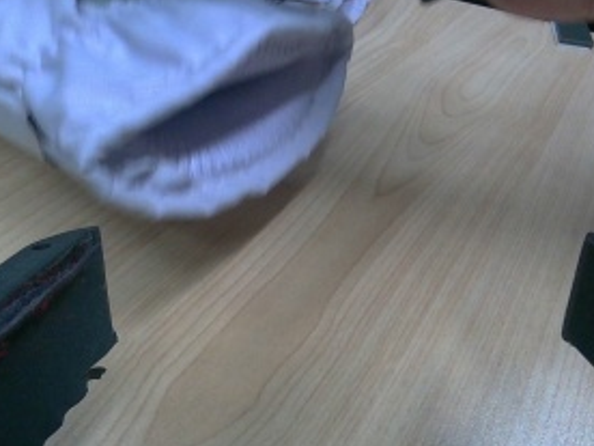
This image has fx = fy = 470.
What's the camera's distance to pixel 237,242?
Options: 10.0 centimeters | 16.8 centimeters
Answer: 16.8 centimeters
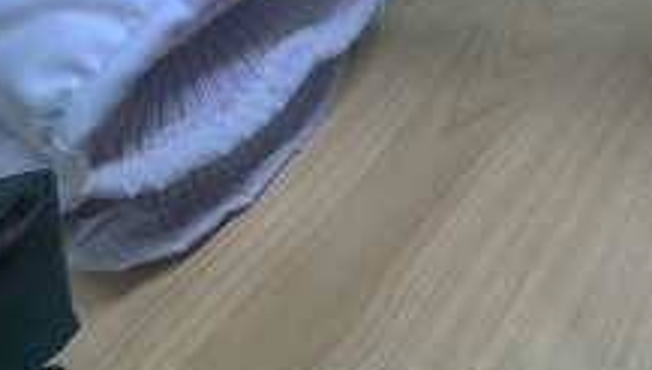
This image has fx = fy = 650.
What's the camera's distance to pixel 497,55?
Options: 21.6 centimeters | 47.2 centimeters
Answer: 21.6 centimeters
